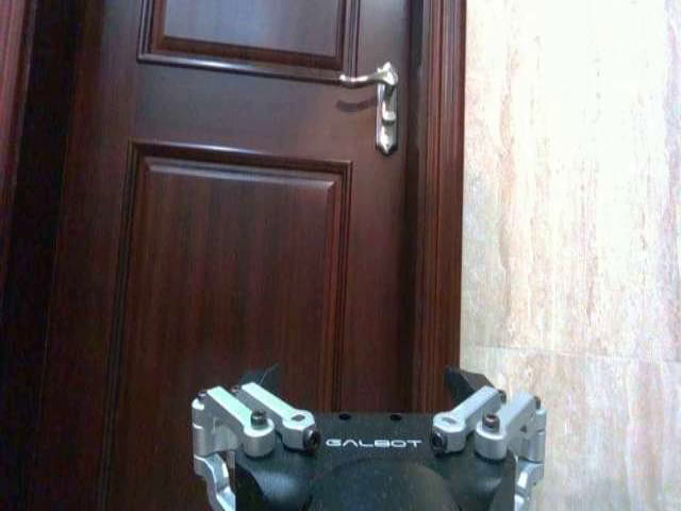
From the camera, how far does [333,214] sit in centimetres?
68.8

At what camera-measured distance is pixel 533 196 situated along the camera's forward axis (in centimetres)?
61.8

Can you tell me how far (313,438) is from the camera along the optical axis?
0.421 ft

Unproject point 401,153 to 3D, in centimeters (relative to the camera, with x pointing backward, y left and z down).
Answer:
(-70.2, -10.6, -15.7)

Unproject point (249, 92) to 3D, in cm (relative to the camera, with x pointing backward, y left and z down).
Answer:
(-69.8, 20.2, -25.0)

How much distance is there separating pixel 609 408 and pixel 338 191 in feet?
1.82

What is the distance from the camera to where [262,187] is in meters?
0.68

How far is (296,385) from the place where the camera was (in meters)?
0.66

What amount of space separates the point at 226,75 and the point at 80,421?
560 millimetres

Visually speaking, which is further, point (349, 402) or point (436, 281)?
point (349, 402)

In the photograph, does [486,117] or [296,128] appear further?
[296,128]

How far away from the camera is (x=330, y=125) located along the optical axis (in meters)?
0.70

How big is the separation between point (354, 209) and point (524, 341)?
1.157 ft

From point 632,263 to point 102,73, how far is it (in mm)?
1032

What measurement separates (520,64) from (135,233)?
2.502 feet

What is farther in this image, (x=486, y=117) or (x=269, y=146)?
(x=269, y=146)

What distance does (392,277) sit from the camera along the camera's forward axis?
0.68 meters

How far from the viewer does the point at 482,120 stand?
0.63 m

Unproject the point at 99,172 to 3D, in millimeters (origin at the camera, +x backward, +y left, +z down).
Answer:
(-660, 481, -122)

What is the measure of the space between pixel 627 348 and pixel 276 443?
693 millimetres

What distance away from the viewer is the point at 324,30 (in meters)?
0.72
